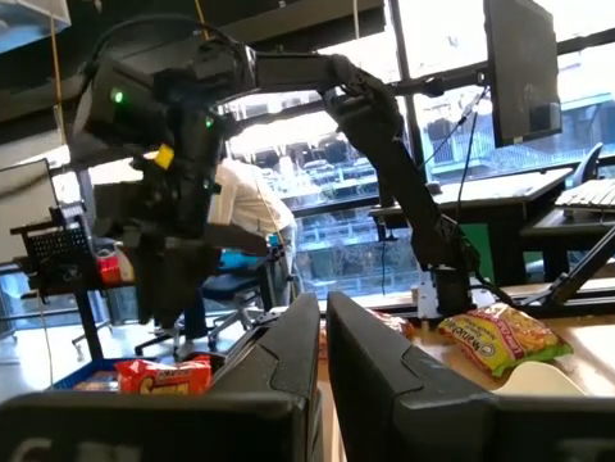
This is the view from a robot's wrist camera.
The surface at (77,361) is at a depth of 3.163 m.
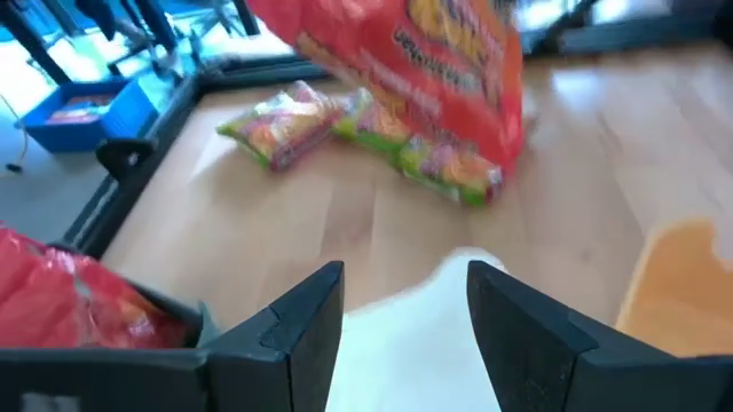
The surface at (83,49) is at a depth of 2.953 m.
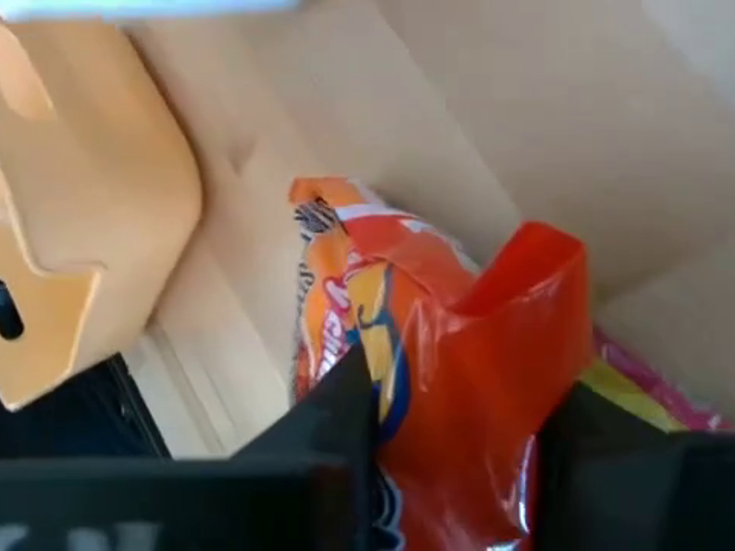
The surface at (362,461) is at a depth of 0.062 m.
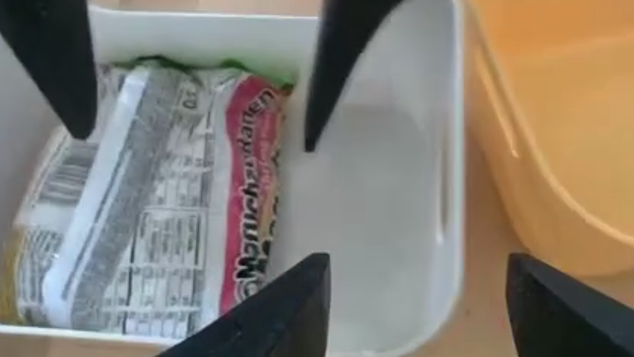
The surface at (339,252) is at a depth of 0.217 m.
